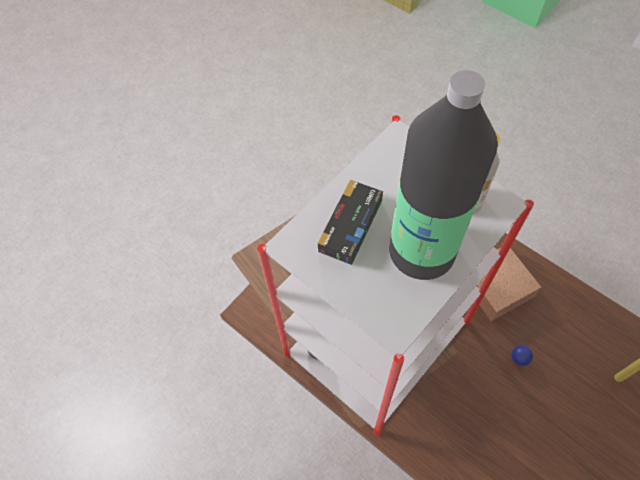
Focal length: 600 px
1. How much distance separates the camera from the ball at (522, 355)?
It's 114.2 centimetres away.
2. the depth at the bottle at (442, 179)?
Maybe 56.8 centimetres.
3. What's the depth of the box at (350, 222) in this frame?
Somewhere near 77.8 centimetres.
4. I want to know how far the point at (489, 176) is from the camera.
The camera is 73.2 centimetres from the point at (489, 176).
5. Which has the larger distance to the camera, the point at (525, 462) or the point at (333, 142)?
The point at (333, 142) is further away.
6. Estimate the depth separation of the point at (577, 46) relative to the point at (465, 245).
The point at (577, 46) is 161.7 centimetres farther back.
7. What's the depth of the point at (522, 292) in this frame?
About 119.0 centimetres from the camera.
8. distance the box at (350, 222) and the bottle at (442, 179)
Looks like 22.6 centimetres.
